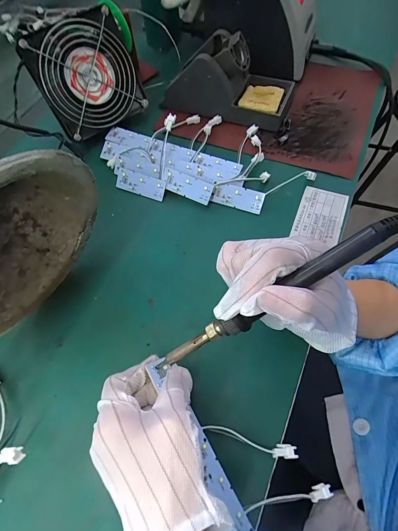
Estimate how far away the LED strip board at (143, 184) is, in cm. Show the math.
Edges: (117, 177), (164, 192)
True size ≈ 6.2 cm
Apparent size = √((164 − 117)² + (192 − 177)²) = 49 px
Focal length ≈ 300 px
Depth = focal length × true size / apparent size = 300 × 6.2 / 49 = 38.0 cm
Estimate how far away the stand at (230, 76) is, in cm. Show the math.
Edges: (171, 82), (290, 105)
True size ≈ 16.8 cm
Apparent size = √((290 − 171)² + (105 − 82)²) = 121 px
Depth = focal length × true size / apparent size = 300 × 16.8 / 121 = 41.7 cm
